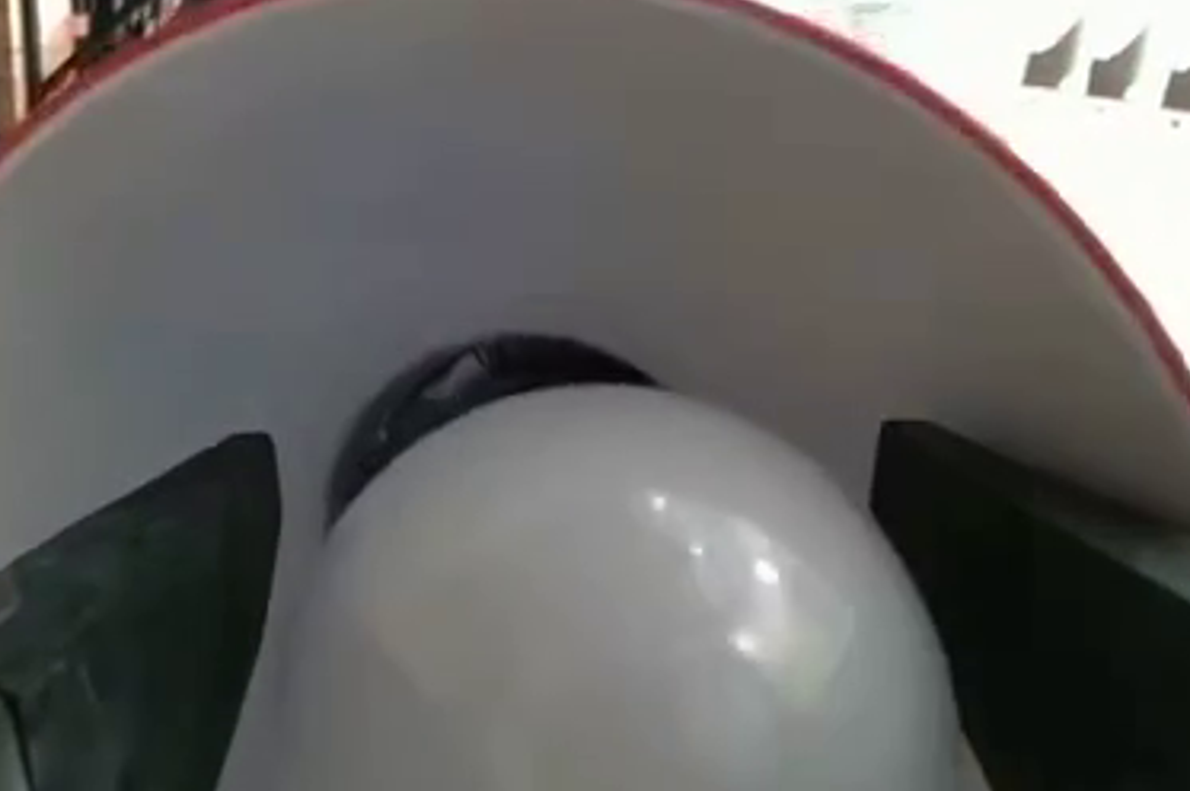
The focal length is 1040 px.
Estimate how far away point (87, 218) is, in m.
0.094
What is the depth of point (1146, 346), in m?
0.079
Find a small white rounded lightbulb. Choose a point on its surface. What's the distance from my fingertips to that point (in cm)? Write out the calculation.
Where the fingertips would meet: pixel (568, 484), depth ≈ 10.9 cm
Small white rounded lightbulb: pixel (607, 594), depth ≈ 7.6 cm
Ahead = object depth - fingertip depth = 7.6 - 10.9 = -3.3 cm
Right of the fingertips ≈ 0.0 cm
Down from the fingertips ≈ 0.3 cm
Straight-line distance = √(ahead² + right² + down²) = √((-3.3)² + 0.0² + 0.3²) = 3.3 cm
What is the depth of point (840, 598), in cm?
7.6
